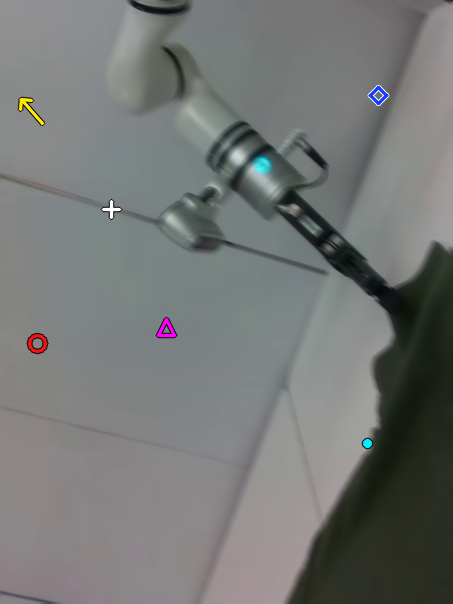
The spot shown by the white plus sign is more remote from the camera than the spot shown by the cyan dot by 0.255 metres.
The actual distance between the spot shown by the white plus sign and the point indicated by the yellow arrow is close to 0.180 metres.
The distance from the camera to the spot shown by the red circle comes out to 0.875 metres.
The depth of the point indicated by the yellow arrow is 0.767 metres.
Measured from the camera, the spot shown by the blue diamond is 0.797 metres away.
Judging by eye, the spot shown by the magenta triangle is 0.880 metres from the camera.
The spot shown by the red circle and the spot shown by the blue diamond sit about 0.611 metres from each other.
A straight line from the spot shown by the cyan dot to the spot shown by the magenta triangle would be 0.406 metres long.
